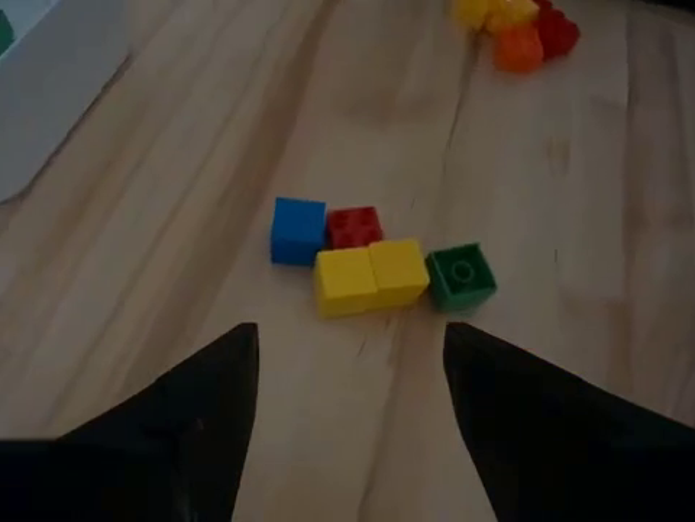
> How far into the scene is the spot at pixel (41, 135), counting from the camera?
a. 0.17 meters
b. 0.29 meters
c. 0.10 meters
b.
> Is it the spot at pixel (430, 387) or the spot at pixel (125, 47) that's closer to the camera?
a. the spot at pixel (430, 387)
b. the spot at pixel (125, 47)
a.
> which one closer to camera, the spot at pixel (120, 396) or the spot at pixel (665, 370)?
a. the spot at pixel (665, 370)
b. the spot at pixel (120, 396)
b.
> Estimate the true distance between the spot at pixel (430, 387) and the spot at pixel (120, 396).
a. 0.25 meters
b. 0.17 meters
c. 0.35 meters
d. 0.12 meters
b.
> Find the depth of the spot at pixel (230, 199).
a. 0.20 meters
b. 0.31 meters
b.
